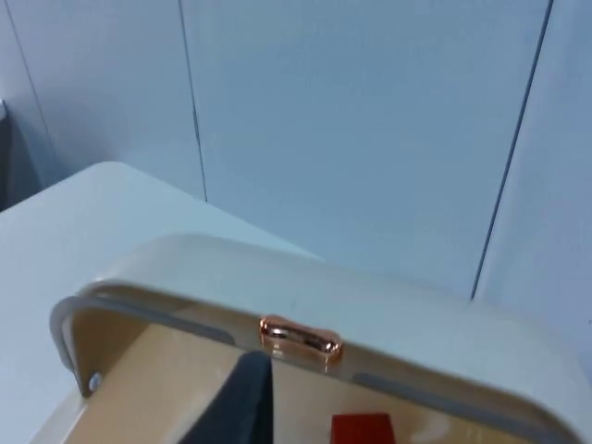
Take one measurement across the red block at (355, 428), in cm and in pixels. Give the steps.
True span ≈ 5.3 cm
Edges: (331, 428), (391, 428)
Span in pixels = 391 - 331 = 60 px
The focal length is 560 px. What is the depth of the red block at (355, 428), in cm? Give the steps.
Depth = focal length × true span / span in pixels = 560 × 5.3 / 60 = 49.5 cm
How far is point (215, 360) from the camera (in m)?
0.544
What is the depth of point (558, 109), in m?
0.460
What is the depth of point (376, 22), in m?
0.513
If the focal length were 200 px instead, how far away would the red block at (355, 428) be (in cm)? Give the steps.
Depth = focal length × true span / span in pixels = 200 × 5.3 / 60 = 17.7 cm
